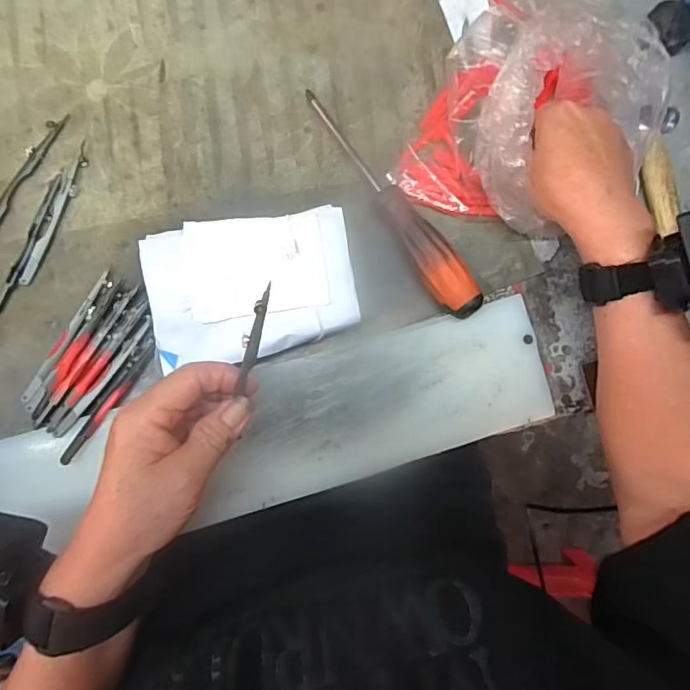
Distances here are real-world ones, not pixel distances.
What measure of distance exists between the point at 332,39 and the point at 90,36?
0.583ft

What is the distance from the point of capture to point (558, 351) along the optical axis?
0.388 meters

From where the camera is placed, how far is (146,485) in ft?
0.825

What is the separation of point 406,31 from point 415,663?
1.402 ft

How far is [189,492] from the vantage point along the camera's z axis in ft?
0.853

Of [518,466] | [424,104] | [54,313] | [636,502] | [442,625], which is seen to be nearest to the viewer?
[442,625]

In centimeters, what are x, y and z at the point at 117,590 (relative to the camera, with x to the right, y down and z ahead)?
(-11.4, 12.4, 26.1)

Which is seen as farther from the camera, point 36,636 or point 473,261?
point 473,261

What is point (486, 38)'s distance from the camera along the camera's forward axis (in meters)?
0.406

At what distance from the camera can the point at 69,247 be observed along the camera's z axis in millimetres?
369

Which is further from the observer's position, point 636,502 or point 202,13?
point 202,13

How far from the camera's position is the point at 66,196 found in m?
0.368

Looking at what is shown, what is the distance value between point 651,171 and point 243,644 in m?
0.427

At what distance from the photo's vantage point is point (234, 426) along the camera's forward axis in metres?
0.285

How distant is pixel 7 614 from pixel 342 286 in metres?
0.252

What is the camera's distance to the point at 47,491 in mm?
338

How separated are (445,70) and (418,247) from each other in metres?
0.154

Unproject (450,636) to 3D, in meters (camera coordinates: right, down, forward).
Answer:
(0.050, 0.139, 0.243)

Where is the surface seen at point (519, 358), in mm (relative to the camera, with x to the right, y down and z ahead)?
(129, 10, 377)

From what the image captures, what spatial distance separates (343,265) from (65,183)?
20.6 cm

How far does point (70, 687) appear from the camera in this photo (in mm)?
265

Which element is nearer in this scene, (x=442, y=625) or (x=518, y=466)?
(x=442, y=625)

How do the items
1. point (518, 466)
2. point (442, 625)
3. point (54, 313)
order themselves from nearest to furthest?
1. point (442, 625)
2. point (54, 313)
3. point (518, 466)
